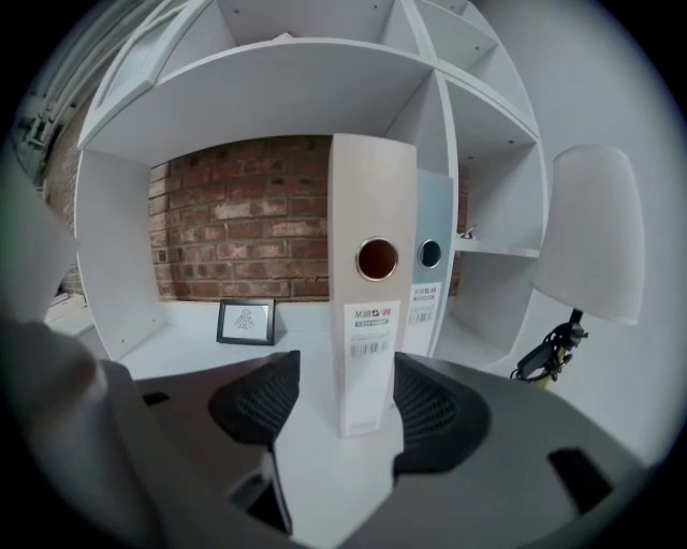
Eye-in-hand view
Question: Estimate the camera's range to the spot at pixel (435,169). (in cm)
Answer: About 17.0 cm

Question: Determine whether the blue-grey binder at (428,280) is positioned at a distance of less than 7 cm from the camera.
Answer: No

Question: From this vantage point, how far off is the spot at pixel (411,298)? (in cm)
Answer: About 15.5 cm

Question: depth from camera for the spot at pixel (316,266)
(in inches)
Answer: About 18.2 in

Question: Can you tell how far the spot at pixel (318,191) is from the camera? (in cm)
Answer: About 41.3 cm

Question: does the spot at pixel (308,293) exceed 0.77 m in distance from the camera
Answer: No

